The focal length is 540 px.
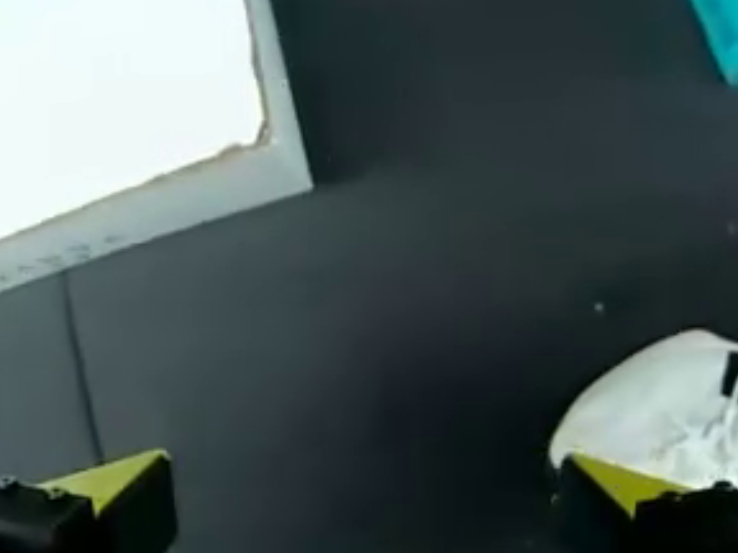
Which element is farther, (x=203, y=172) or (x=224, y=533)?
(x=224, y=533)

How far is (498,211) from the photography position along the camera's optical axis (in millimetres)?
343

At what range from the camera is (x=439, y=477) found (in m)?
0.341

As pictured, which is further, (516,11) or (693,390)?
(516,11)

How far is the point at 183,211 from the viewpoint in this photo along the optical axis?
12.81 inches

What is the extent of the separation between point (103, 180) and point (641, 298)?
0.395 m

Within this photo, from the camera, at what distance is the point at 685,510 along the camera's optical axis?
0.069 m

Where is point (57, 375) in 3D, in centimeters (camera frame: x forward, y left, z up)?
(37.0, 24.3, -7.9)

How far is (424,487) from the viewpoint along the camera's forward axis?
0.341 meters

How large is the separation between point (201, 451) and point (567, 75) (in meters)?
0.369

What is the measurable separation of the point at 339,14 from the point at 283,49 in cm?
4.9

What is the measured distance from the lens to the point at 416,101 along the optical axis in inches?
13.83

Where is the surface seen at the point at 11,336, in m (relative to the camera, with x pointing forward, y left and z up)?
(0.375, 0.294, -0.052)

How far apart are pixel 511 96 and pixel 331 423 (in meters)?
0.251

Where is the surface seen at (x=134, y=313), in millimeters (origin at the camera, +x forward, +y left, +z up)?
(365, 169, -28)

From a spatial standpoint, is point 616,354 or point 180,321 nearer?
point 616,354

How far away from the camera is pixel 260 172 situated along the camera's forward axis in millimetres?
294

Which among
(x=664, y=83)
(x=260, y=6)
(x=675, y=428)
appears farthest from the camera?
(x=664, y=83)

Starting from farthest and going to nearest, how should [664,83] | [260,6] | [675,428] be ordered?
[664,83] → [260,6] → [675,428]

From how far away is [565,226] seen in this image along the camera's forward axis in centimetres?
33.9

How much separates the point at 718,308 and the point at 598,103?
0.555 ft

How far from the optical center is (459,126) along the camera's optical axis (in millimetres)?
348

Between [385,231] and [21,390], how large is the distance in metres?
0.322
